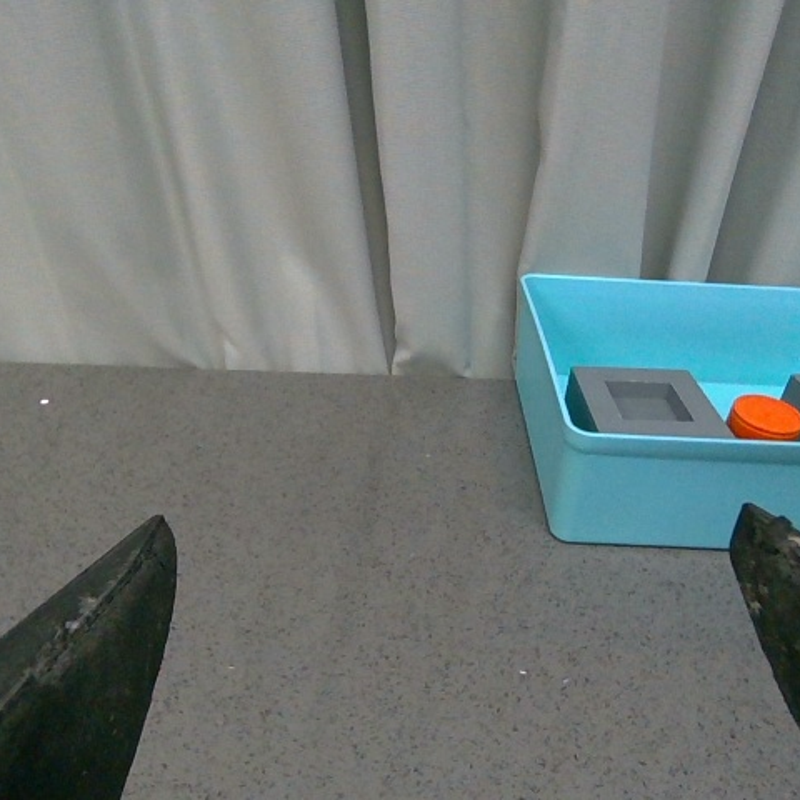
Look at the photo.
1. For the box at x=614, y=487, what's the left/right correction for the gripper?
right 0.140m
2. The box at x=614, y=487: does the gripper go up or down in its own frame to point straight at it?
down
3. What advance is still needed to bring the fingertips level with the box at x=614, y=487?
about 0.268m
